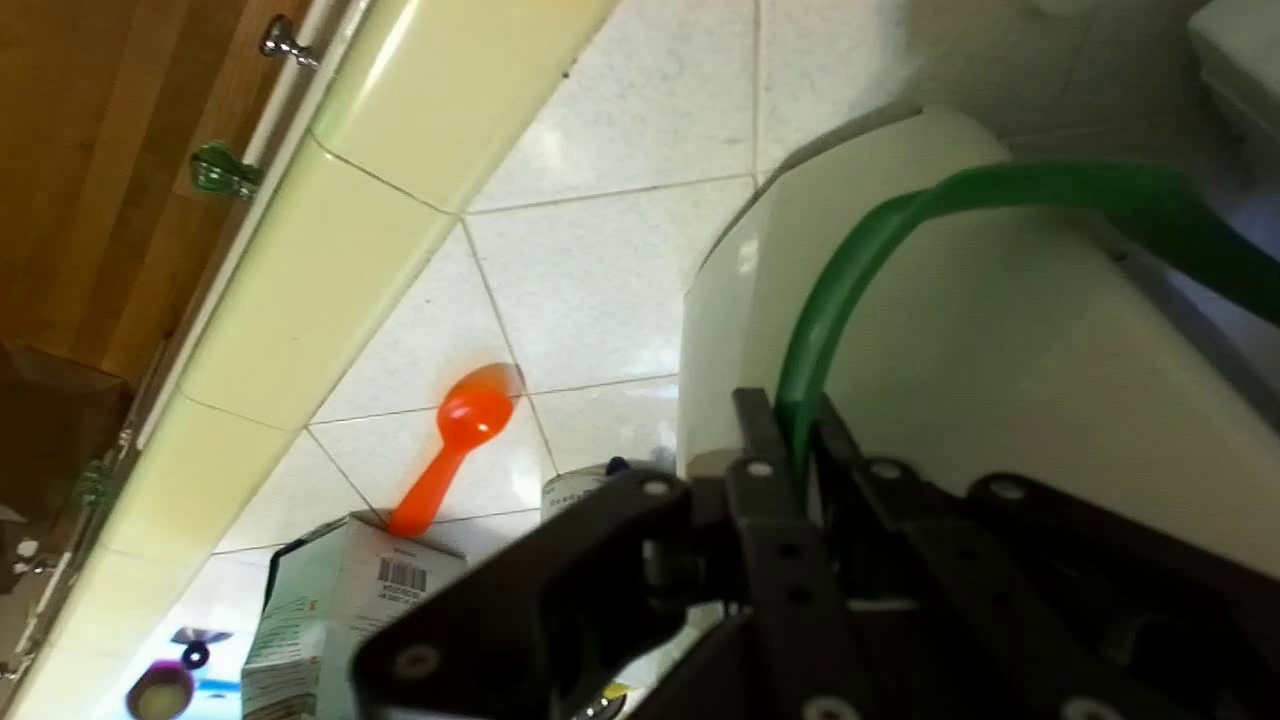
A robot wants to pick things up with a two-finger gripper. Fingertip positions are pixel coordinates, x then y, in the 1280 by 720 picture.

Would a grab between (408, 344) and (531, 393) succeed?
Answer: No

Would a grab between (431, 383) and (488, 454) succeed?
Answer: No

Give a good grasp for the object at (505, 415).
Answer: [[416, 396], [516, 432]]

